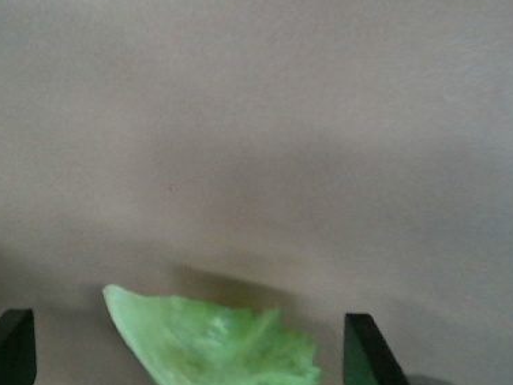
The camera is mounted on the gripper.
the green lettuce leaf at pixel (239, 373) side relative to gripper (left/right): right
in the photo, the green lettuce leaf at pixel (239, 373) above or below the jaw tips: below
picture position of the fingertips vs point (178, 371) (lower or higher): higher
